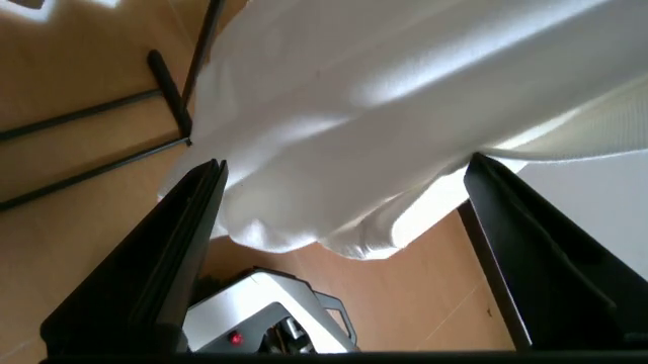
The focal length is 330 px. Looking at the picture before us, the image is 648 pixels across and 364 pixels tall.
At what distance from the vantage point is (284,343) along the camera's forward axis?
3.058 ft

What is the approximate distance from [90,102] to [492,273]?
1.77 m

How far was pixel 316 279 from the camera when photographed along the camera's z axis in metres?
1.20

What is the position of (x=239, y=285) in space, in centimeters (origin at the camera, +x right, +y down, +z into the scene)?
(-19.6, 25.1, 81.4)

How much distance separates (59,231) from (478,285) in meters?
1.71

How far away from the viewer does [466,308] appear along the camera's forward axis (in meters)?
1.57

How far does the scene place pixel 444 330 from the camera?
149.1cm

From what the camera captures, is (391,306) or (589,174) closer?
(589,174)

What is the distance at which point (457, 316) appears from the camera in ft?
5.04

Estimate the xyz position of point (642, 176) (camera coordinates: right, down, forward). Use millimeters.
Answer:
(971, -24, 976)

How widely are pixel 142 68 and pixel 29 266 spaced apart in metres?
0.61

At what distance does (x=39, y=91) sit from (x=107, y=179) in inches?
10.91

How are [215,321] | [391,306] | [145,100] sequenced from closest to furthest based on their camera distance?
[215,321]
[145,100]
[391,306]

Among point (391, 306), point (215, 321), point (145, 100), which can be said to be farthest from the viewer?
point (391, 306)

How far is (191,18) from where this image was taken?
1085 mm

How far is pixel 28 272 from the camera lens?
0.82 m

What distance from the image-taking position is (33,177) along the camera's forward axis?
840 mm

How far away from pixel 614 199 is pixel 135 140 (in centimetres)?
151.2

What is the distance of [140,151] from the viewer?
0.97 m

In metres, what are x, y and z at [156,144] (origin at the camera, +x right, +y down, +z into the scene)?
(-0.489, -0.121, 0.993)

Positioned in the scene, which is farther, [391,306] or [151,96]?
[391,306]

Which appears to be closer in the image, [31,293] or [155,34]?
[31,293]

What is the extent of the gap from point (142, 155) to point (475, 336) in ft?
5.38
